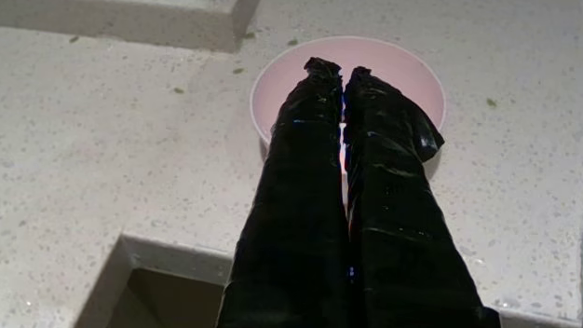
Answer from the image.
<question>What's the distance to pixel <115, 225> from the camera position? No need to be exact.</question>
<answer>About 40 centimetres</answer>
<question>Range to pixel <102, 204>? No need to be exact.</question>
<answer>About 41 centimetres</answer>
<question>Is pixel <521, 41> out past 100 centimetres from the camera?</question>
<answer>No</answer>
